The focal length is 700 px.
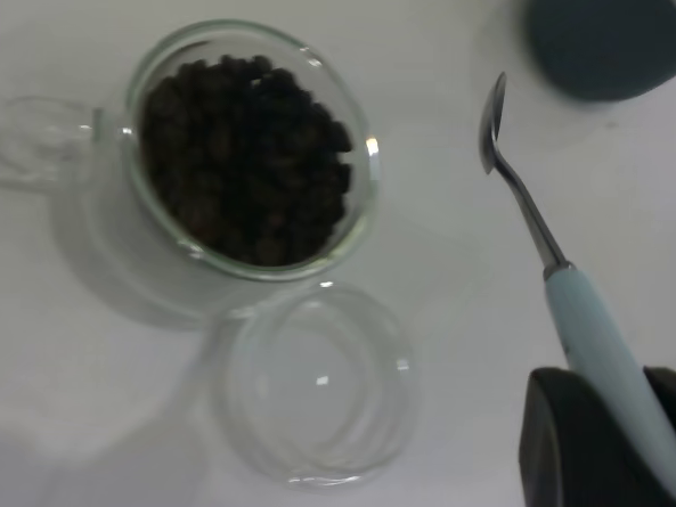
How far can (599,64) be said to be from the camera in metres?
0.384

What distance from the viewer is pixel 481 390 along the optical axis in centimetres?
34.3

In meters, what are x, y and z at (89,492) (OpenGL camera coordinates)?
(-0.089, -0.086, -0.252)

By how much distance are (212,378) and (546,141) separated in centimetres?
24.1

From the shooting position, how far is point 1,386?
24.7cm

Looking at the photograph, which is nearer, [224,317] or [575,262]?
[224,317]

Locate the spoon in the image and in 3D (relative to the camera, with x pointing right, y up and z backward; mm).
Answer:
(591, 322), at (40, -11, -112)

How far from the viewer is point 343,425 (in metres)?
0.303

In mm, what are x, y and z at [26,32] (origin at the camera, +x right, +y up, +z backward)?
(-125, 89, -285)

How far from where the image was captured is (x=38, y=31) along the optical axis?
28.7 centimetres

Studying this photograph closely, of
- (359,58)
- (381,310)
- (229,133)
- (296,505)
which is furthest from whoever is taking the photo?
(359,58)

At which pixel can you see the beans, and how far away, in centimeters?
[246, 162], 23.4 centimeters

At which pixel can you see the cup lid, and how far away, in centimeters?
[322, 384], 30.3 centimeters

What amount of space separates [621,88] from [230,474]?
29.2 cm

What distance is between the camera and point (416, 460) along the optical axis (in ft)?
1.038

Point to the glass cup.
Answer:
(112, 242)

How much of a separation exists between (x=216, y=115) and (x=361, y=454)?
0.160 meters

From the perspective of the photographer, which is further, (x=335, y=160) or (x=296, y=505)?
(x=296, y=505)

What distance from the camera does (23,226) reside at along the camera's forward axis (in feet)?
0.869

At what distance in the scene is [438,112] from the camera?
374 millimetres

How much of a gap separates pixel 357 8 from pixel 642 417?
312mm
